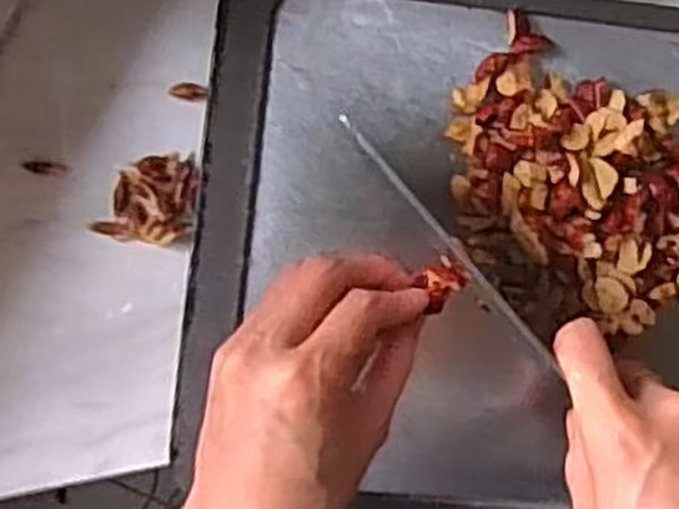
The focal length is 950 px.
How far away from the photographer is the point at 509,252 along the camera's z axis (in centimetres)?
42.7

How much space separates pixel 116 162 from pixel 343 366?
0.152m

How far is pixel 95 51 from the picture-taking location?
46.3 cm

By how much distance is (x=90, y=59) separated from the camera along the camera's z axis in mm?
464

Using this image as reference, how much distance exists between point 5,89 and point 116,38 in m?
0.052

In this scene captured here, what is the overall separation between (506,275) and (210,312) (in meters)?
0.132

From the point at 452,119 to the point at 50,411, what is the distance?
0.221 meters

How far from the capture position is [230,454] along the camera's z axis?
383 mm

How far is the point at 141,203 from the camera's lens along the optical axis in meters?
0.450

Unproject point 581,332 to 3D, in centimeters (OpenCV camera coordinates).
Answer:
(8.8, 2.8, 33.9)

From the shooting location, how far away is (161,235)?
45.0 centimetres

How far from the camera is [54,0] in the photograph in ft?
1.494

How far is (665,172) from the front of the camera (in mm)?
415

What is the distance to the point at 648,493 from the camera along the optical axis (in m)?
0.306

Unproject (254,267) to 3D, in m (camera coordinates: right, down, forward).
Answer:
(-0.035, 0.005, 0.443)

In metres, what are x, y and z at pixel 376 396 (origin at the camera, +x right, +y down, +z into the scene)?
(0.017, 0.057, 0.402)
